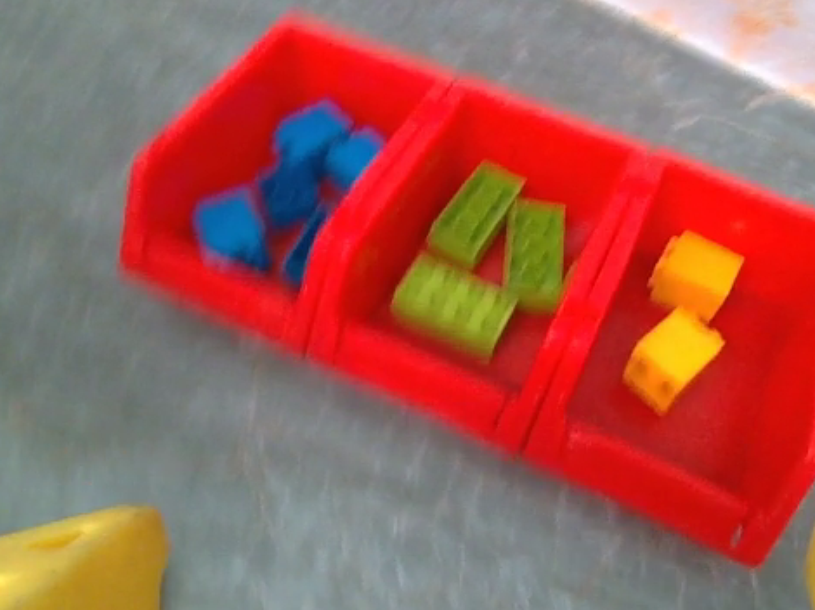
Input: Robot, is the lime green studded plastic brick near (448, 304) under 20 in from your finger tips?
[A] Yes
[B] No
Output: A
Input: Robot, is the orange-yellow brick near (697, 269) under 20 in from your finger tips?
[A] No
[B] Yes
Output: B
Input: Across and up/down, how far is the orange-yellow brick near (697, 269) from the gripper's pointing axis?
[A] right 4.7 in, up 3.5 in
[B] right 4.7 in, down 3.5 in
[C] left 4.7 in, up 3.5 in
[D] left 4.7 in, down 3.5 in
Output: B
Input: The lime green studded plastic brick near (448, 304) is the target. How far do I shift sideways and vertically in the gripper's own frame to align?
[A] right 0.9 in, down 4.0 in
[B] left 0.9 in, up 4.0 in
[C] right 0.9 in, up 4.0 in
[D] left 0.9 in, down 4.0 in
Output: D
